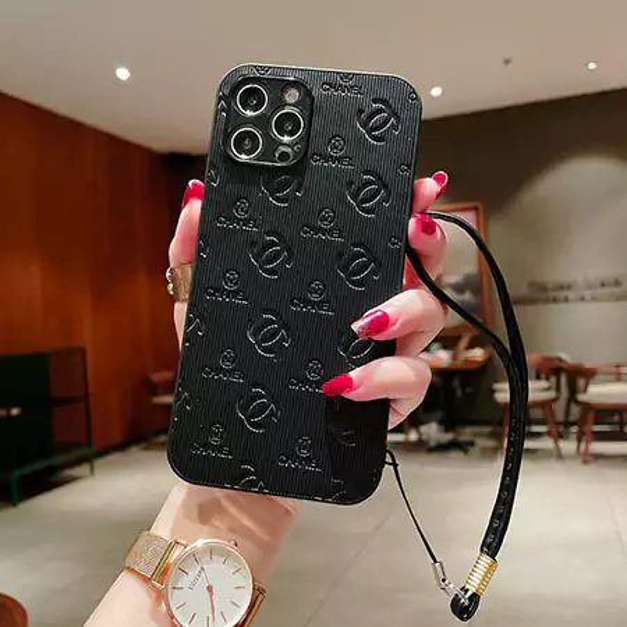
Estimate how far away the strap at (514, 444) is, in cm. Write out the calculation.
Opposite edges: (486, 243), (452, 613)
Physical span ≈ 14.8 cm
Span in pixels = sqrt((486 - 452)^2 + (613 - 243)^2) = 372 px
Focal length ≈ 630 px
Depth = focal length * physical span / span in pixels = 630 * 14.8 / 372 = 25.1 cm
